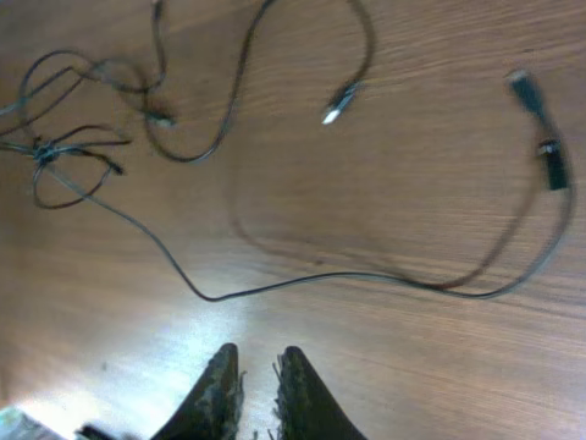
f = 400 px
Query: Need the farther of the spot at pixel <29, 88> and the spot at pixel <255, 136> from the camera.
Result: spot at pixel <29, 88>
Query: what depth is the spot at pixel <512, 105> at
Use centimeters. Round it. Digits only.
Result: 29
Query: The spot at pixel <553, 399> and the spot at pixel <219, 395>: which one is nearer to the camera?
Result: spot at pixel <219, 395>
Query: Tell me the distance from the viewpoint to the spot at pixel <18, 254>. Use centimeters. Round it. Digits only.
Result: 72
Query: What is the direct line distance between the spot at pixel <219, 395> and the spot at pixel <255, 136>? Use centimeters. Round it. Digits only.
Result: 35
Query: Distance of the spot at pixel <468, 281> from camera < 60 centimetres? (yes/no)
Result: Yes
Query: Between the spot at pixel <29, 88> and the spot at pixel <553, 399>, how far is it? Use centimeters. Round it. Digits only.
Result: 77
